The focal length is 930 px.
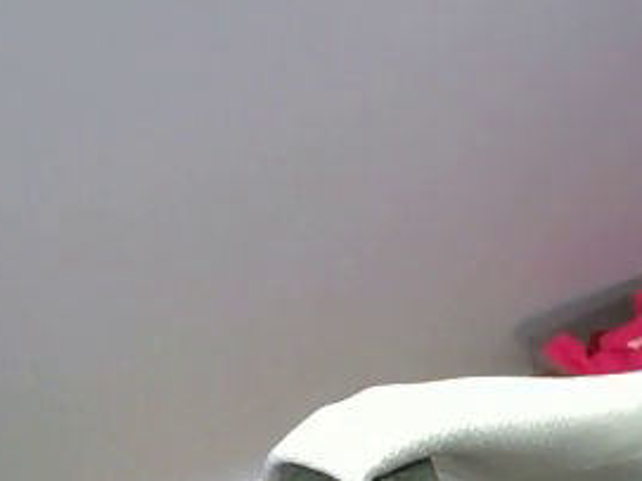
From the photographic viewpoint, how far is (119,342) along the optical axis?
35.91 inches

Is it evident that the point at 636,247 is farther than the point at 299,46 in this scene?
Yes

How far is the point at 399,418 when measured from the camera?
0.130 m

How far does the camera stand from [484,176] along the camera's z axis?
1.026m

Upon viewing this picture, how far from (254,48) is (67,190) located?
8.20 inches

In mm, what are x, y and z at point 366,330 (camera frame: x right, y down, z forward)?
(51, 101, 1033)

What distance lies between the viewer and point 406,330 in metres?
1.057

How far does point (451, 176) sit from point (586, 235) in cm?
22.7

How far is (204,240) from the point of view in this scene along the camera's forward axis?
2.989 ft

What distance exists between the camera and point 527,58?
3.254 ft

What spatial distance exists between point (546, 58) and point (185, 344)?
0.487m

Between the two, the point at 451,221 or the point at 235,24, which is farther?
the point at 451,221

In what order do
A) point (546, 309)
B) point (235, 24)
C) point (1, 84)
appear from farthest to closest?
point (546, 309), point (235, 24), point (1, 84)

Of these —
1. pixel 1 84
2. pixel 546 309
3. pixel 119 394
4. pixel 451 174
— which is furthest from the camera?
pixel 546 309

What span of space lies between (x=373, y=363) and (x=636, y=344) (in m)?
0.319

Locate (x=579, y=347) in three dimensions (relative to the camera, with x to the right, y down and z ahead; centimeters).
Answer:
(30.9, 12.7, 108.3)

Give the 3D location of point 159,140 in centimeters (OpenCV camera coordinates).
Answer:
(-14.2, -8.7, 85.8)

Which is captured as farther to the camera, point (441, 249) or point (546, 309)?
point (546, 309)

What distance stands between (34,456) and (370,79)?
1.619ft

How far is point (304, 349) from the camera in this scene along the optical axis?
100.6 centimetres

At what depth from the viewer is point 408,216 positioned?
1.001 meters

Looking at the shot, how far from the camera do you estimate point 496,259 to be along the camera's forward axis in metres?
1.078

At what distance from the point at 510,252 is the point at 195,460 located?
1.413 ft
